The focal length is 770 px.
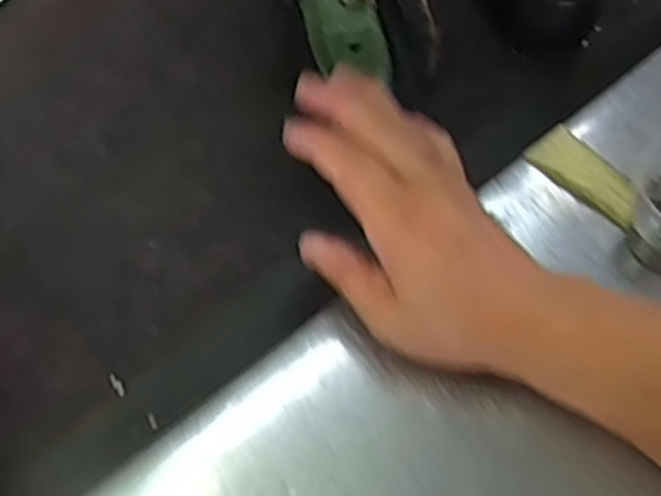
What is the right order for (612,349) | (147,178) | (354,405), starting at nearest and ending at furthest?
(612,349)
(354,405)
(147,178)

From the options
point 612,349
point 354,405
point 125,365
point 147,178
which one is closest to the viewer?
point 612,349

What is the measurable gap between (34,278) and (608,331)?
31.8 cm

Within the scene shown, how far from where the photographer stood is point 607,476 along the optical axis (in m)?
0.362

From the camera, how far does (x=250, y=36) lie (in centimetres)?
56.4

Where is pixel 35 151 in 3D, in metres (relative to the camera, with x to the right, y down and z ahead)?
(-0.194, -0.064, 0.501)

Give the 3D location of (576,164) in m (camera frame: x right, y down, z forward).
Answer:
(0.144, -0.050, 0.454)

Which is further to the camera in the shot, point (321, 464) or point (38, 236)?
point (38, 236)

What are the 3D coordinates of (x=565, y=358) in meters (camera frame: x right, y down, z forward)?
(0.102, 0.048, 0.342)

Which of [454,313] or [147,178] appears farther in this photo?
[147,178]

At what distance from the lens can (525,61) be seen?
21.96 inches

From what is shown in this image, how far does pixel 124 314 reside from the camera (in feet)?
1.474

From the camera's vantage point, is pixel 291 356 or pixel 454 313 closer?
pixel 454 313

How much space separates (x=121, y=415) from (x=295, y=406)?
0.103m

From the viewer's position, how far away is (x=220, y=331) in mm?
438

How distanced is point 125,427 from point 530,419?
207 mm

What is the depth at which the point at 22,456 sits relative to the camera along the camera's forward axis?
0.403 meters

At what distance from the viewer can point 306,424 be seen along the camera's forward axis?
37.3 cm

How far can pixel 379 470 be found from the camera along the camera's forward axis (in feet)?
1.195

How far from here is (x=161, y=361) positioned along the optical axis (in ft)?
1.420

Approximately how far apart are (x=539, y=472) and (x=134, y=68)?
1.233 feet

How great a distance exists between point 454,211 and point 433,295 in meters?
0.039

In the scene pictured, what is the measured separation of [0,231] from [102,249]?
2.53 inches
